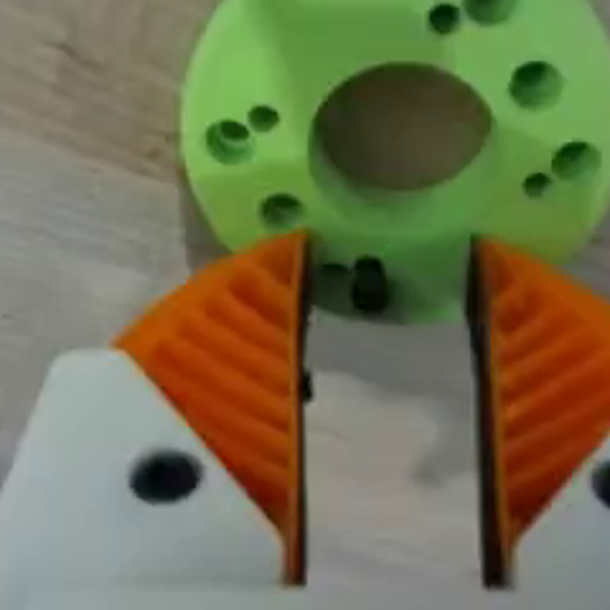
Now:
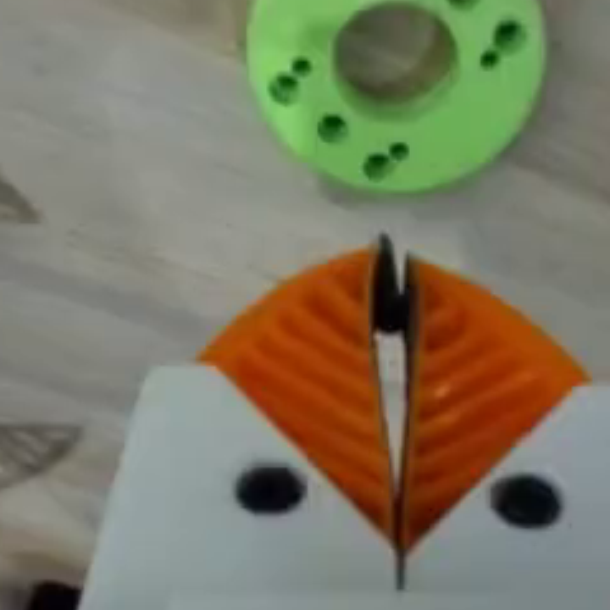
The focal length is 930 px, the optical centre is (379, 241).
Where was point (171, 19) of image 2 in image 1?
[52, 123]
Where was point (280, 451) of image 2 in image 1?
moved
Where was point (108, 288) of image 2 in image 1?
[2, 464]
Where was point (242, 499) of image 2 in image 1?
on the gripper
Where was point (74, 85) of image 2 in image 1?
out of view
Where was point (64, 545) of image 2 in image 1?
out of view
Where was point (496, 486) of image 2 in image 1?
on the gripper
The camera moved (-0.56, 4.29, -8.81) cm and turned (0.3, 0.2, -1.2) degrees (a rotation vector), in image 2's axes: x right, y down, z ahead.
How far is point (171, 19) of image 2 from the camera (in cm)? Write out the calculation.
Match in image 1: (52, 123)
Lens distortion: small
Without the rotation = (52, 123) rotated by (-0.3, -0.2, 1.2) degrees = (51, 121)
Shift in x = 51 - 171 = -120 px
Pixels from centre = 51 - 379 = -328 px
Depth = (focal length × move right - pixels from centre × move ahead) / shift = (930 × (-0.56) - (-328) × (-8.81)) / (-120) = (-520.8 - 2889.68) / (-120) = -3410.48 / (-120) = 28.4 cm
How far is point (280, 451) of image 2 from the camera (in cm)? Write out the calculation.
Match in image 1: it moved, so can't triangulate
Depth ≈ 15.1 cm
